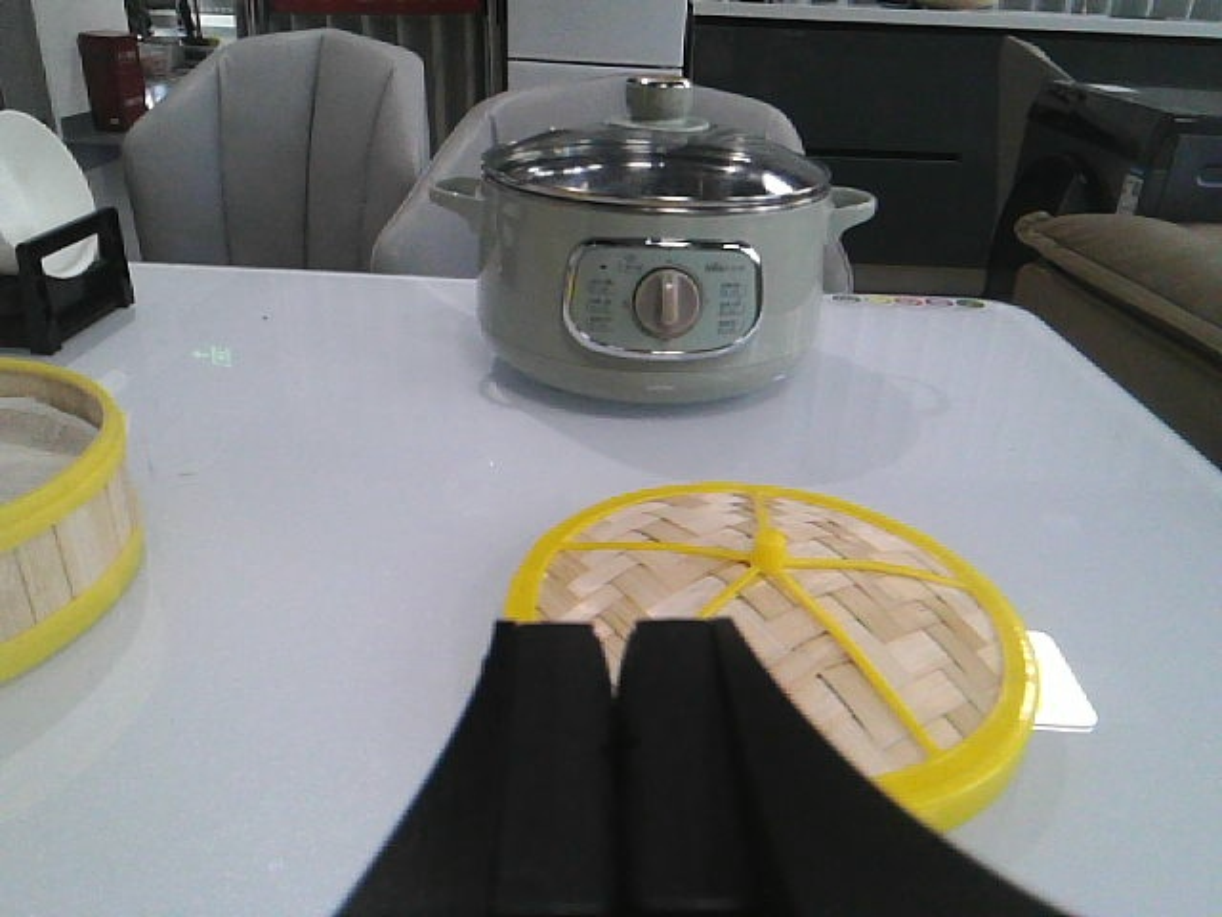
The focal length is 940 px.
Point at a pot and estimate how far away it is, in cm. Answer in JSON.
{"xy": [653, 268], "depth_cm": 55.0}
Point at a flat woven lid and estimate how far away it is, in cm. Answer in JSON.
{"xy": [802, 612], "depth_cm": 36.7}
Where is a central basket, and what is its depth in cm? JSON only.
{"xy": [58, 505], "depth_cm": 37.5}
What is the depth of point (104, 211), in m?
0.73
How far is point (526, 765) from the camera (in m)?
0.09
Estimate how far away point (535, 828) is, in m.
0.08
